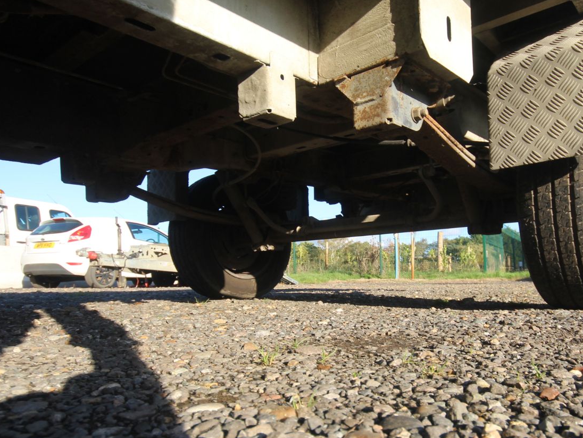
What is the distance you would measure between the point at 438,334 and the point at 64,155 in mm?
2193

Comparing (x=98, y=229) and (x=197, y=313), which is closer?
(x=197, y=313)

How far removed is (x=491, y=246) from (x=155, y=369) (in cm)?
1834

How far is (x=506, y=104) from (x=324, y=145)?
1.07m

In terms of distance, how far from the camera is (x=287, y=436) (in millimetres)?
1114

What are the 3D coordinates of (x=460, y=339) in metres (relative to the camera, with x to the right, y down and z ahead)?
(0.74, 0.53, 2.12)

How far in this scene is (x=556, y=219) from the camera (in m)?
2.52

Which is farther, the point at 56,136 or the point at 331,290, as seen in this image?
the point at 331,290

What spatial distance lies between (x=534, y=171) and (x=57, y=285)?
38.4ft

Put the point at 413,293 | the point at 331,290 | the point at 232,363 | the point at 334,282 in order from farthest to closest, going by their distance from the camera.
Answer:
the point at 334,282 > the point at 331,290 > the point at 413,293 > the point at 232,363

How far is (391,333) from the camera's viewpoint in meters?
2.38

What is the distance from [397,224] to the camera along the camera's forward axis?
140 inches

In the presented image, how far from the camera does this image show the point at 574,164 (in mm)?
2480

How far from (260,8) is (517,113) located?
53.5 inches

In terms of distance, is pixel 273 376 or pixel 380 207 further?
pixel 380 207

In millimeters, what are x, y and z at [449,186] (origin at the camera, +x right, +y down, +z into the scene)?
(1103, -225, 3460)

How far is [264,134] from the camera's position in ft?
11.3

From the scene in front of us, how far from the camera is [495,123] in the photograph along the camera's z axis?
2588mm

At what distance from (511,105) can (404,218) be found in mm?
1175

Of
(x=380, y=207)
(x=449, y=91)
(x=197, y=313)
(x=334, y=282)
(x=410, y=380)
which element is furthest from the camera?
(x=334, y=282)

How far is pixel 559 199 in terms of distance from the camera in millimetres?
2506

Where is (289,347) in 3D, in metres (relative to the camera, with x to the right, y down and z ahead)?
(0.00, 0.55, 2.13)

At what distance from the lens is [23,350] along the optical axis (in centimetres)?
217
